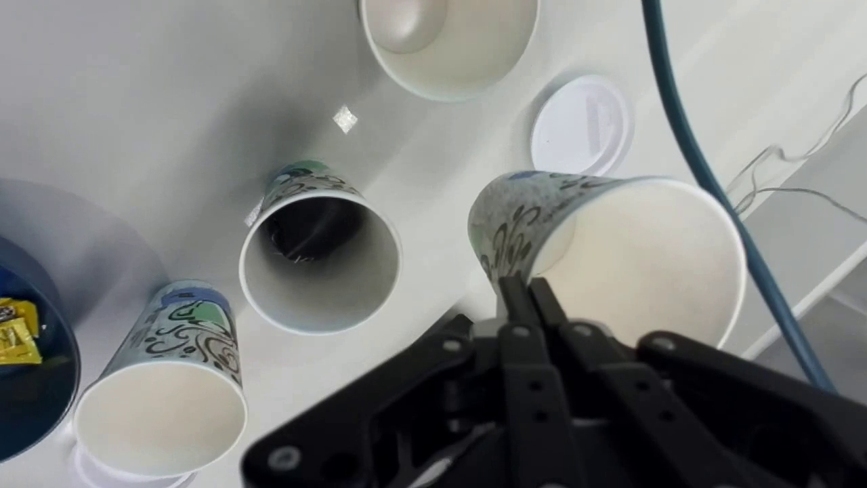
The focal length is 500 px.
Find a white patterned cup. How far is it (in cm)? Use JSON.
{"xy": [160, 411], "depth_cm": 30.4}
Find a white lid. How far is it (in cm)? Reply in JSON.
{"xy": [582, 129], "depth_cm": 40.8}
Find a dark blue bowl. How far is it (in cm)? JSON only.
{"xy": [37, 385], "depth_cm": 34.8}
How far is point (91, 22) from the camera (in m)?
0.286
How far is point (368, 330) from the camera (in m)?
0.438
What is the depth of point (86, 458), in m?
0.397
